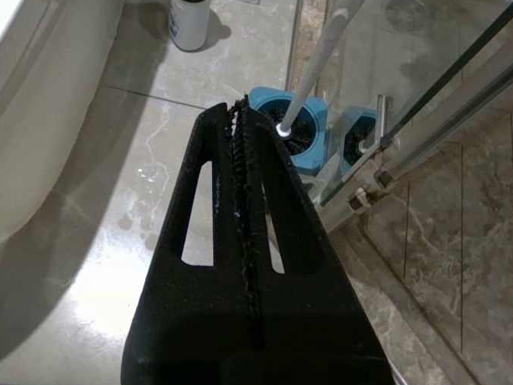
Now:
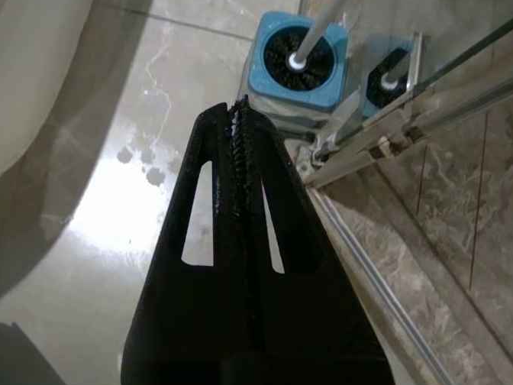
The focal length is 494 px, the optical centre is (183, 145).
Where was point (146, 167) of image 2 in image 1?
[145, 233]
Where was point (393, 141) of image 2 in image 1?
[369, 191]
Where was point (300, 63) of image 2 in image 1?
[286, 132]
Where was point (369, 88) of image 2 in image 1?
[348, 151]
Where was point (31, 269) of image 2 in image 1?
[31, 332]
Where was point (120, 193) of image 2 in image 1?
[120, 258]
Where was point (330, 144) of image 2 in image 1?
[317, 206]
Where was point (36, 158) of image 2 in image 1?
[41, 224]
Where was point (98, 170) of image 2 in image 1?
[100, 236]
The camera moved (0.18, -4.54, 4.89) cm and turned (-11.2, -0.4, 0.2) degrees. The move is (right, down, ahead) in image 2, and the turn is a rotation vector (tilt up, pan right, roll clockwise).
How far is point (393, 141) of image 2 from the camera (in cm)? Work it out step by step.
Same point in image 1: (369, 191)
Lens distortion: small
With the camera's turn undone = (369, 191) rotated by (11.2, 0.4, -0.2) degrees = (373, 93)
Parallax in y = 93 - 141 = -48 px
Pixels from centre = 93 - 145 = -52 px
Depth = (focal length · move down - pixels from centre · move ahead) / parallax = (494 · (-4.54) - (-52) · 4.89) / (-48) = (-2242.76 - (-254.28)) / (-48) = -1988.48 / (-48) = 41.4 cm
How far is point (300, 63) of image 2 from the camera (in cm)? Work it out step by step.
Same point in image 1: (286, 132)
Lens distortion: small
With the camera's turn undone = (286, 132) rotated by (11.2, 0.4, -0.2) degrees = (292, 33)
Parallax in y = 33 - 63 = -30 px
Pixels from centre = 33 - 145 = -112 px
Depth = (focal length · move down - pixels from centre · move ahead) / parallax = (494 · (-4.54) - (-112) · 4.89) / (-30) = (-2242.76 - (-547.68)) / (-30) = -1695.08 / (-30) = 56.5 cm
